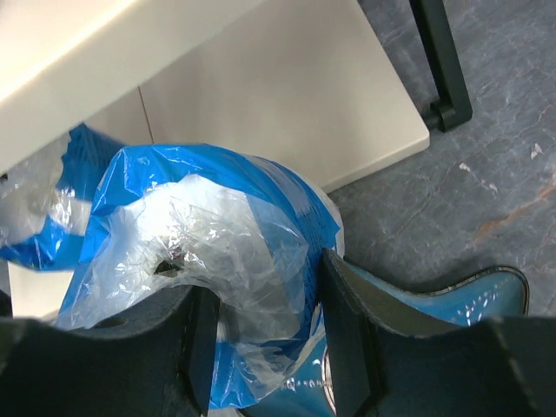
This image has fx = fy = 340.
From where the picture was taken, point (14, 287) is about 37.9 centimeters away.
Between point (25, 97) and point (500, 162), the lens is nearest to point (25, 97).
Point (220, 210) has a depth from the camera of 11.4 centimeters.
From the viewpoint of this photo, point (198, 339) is 9.6 centimeters away.
